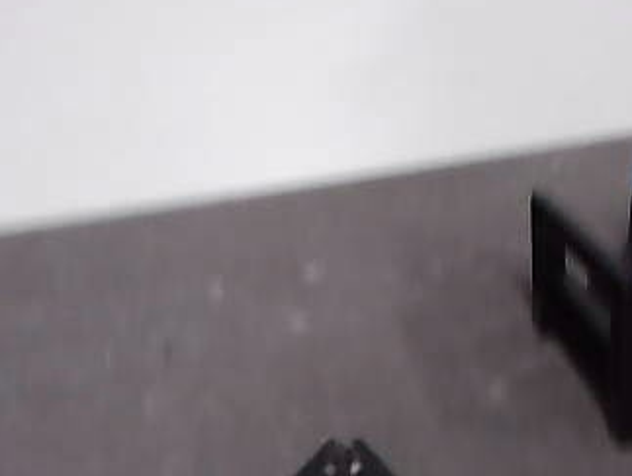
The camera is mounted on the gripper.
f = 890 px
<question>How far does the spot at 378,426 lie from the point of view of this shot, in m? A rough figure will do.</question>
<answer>0.40 meters.</answer>
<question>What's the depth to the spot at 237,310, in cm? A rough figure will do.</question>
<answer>54 centimeters.</answer>
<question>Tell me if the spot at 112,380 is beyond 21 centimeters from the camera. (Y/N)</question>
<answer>Y.</answer>
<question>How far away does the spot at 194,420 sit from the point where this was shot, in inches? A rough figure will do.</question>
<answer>17 inches.</answer>
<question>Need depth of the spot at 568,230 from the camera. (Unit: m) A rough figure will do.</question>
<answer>0.41 meters.</answer>
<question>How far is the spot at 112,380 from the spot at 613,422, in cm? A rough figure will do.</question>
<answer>26 centimeters.</answer>
